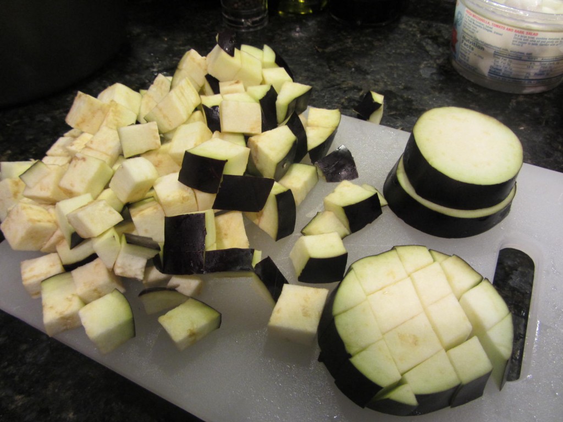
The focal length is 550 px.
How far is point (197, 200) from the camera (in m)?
0.34
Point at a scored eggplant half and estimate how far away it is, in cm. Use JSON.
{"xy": [413, 332], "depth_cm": 28.1}
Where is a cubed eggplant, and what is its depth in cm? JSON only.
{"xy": [242, 193], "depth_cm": 32.6}
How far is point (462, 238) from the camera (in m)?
0.34
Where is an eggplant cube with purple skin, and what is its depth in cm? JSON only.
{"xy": [212, 164], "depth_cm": 32.0}
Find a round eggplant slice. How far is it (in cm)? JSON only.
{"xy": [439, 212], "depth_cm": 32.8}
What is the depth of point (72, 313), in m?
0.30
